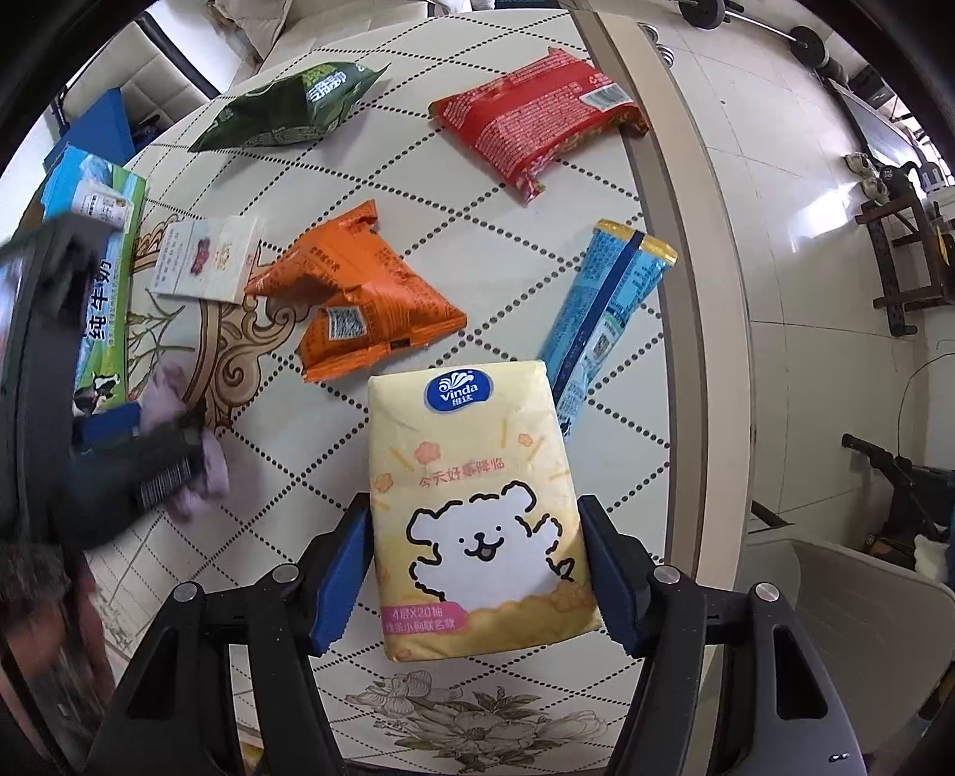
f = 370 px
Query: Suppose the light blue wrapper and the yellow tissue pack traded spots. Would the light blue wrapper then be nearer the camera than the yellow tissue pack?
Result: Yes.
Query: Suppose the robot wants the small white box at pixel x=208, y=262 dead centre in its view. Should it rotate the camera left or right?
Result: Left.
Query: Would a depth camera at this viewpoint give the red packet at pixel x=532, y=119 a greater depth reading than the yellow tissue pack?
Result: Yes.
